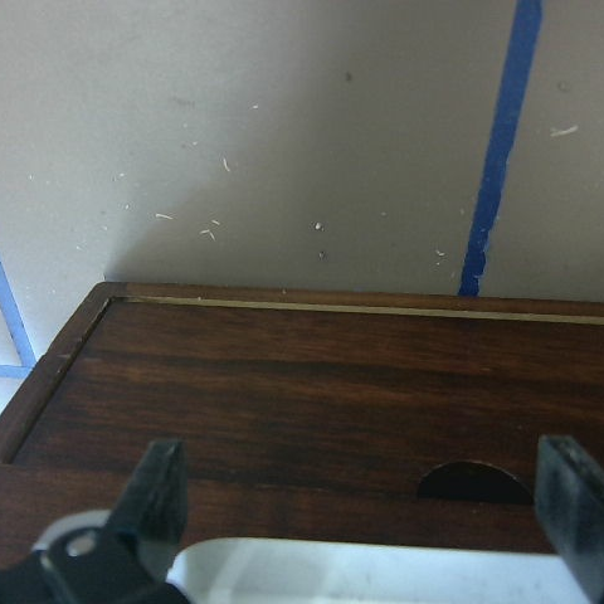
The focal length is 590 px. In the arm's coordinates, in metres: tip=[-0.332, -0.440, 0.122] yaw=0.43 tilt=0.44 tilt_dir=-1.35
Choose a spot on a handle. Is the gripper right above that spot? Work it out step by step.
Handle: pixel (346, 568)
Where the gripper would land: (376, 219)
Offset right in the picture: about -0.004 m
Offset up in the picture: about -0.065 m
Picture right, in the arm's axes = (cos(yaw), sin(yaw)) = (cos(0.43), sin(0.43)) = (0.909, 0.417)
Picture up, in the arm's axes = (-sin(yaw), cos(yaw)) = (-0.417, 0.909)
Move = offset right * picture right + offset up * picture up = -0.004 * (0.909, 0.417) + (-0.065) * (-0.417, 0.909) = (0.023, -0.061) m
Target = tip + move = (-0.332, -0.440) + (0.023, -0.061) = (-0.309, -0.501) m
Distance to move = sqrt(0.023^2 + (-0.061)^2) = 0.065 m
Lined up (within 0.02 m)? 0.065 >= 0.02, so no
